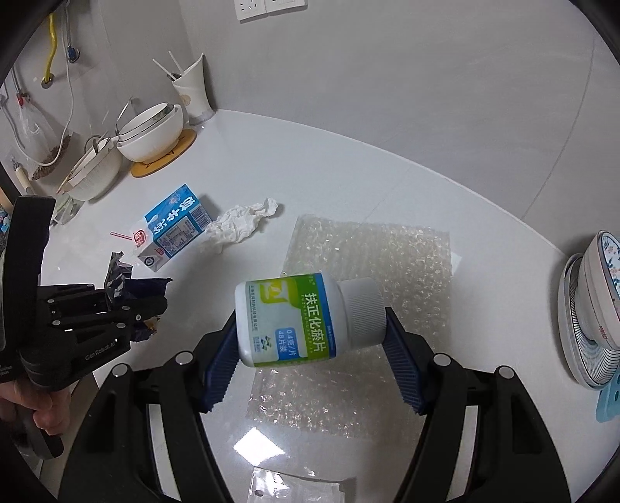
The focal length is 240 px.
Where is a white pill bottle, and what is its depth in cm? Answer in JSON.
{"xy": [304, 318], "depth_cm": 9.6}
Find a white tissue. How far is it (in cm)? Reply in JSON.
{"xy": [233, 226], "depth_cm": 27.0}
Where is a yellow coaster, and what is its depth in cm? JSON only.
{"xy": [140, 170], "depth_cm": 41.8}
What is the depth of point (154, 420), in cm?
16.1
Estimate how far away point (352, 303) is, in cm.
10.2
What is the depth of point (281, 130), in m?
0.417
